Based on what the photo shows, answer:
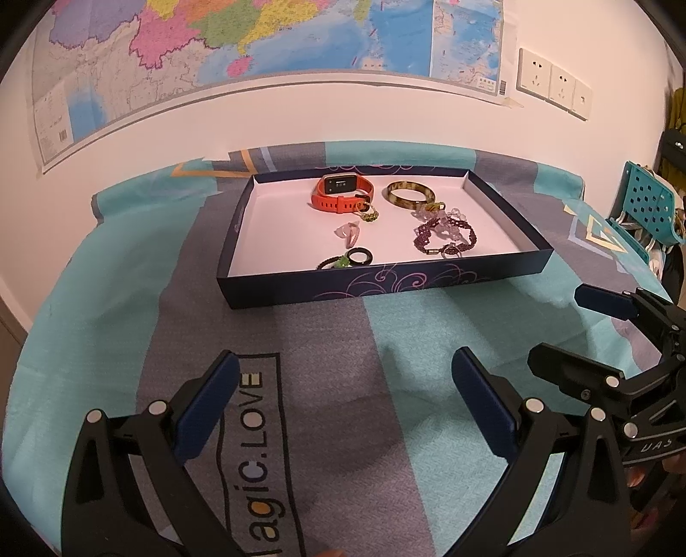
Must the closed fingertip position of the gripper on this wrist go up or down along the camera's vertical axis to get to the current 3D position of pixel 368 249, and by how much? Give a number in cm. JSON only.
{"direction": "up", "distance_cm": 5.9}

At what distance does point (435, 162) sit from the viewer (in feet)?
1.240

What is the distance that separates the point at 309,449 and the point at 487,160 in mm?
482

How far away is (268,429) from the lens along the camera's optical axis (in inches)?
4.91

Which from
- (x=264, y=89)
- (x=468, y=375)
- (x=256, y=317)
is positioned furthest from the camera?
(x=264, y=89)

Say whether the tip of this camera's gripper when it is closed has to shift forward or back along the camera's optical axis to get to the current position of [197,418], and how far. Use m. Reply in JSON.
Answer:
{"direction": "back", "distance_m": 0.066}

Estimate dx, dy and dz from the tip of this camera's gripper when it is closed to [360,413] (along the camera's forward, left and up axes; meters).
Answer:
(0.004, -0.009, -0.043)

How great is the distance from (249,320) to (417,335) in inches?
4.68

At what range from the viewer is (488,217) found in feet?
0.951

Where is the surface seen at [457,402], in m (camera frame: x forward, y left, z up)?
(0.136, -0.068, -0.077)

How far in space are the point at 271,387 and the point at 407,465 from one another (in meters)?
0.091

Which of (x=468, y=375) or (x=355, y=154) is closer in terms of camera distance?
(x=468, y=375)

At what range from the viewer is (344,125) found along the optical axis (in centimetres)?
34.6

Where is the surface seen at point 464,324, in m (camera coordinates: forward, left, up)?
(0.179, -0.089, -0.036)

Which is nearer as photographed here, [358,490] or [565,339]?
[358,490]

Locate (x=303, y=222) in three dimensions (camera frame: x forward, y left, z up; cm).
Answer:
(26.6, 4.2, 5.6)

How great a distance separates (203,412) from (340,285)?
0.130 metres

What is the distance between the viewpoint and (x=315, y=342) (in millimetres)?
169

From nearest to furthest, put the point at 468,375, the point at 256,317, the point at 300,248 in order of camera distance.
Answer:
the point at 468,375
the point at 256,317
the point at 300,248

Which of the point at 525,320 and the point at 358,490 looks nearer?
the point at 358,490

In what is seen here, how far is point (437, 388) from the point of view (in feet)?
0.474

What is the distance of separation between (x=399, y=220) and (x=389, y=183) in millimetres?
80

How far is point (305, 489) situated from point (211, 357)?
4.08 inches

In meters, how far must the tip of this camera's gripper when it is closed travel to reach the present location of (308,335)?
0.049

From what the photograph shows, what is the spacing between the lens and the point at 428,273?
0.190 m

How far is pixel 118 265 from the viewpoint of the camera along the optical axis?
0.219 metres

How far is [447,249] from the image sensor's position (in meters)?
0.237
